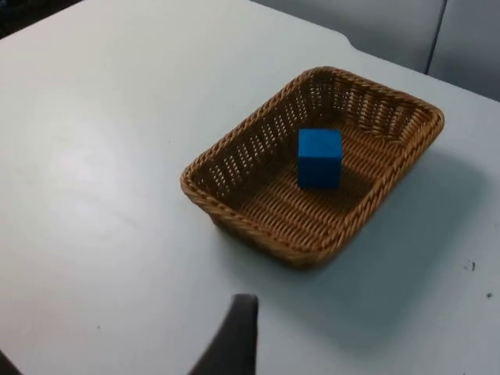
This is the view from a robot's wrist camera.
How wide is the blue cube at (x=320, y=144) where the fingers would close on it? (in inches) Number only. 1.9
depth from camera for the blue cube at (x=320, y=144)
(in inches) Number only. 21.3
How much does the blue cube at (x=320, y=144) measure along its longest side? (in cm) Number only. 7.0
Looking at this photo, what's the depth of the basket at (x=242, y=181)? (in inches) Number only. 22.8
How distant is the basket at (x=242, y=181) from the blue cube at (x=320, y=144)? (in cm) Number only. 10.5
